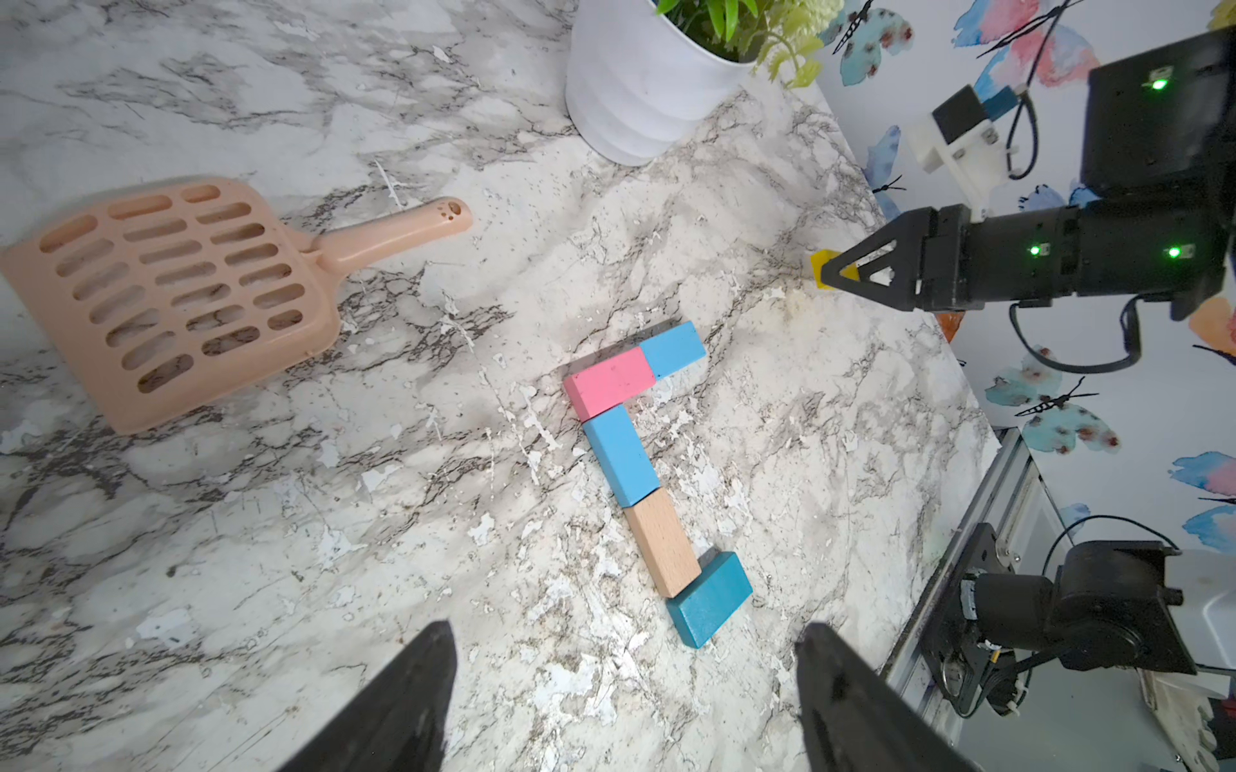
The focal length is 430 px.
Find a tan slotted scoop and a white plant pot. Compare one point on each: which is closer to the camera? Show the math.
Tan slotted scoop: pixel (177, 293), depth ≈ 18.7 cm
White plant pot: pixel (646, 84), depth ≈ 28.8 cm
Depths: 18.7 < 28.8
Closer to the camera: tan slotted scoop
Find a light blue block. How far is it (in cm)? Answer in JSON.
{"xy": [676, 347], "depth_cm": 32.7}
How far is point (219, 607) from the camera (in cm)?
18.5
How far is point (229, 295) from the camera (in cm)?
19.5
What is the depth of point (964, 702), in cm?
39.5
